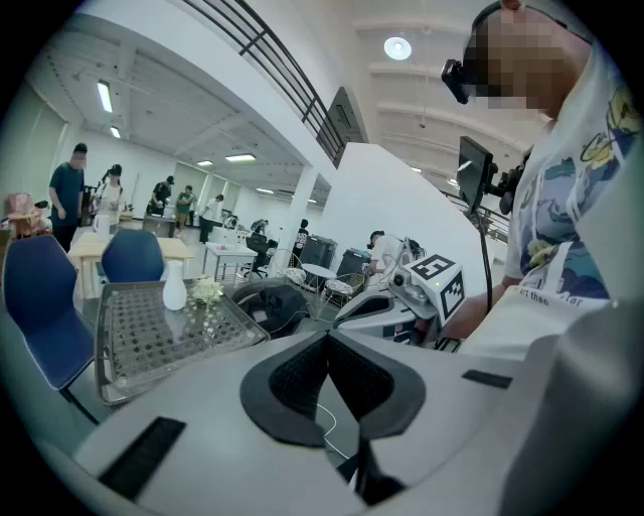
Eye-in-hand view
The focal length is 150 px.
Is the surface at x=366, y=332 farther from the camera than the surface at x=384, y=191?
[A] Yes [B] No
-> B
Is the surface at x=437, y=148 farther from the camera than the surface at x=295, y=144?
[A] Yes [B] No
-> A
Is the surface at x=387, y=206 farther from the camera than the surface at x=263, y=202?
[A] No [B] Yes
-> A
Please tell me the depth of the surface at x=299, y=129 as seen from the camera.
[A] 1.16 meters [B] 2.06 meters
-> B
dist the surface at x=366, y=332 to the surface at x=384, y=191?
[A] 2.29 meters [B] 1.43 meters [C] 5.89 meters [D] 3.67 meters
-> D
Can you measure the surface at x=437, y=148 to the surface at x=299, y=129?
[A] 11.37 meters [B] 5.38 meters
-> B
